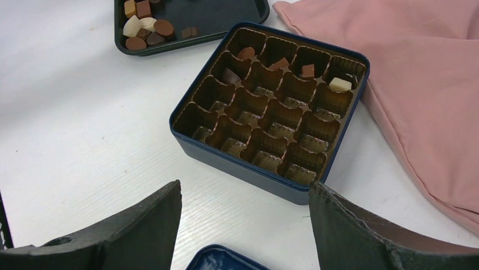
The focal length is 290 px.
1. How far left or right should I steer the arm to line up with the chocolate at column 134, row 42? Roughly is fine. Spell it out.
Seventeen centimetres left.
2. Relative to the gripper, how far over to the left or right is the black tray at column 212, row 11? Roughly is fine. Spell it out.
Six centimetres left.
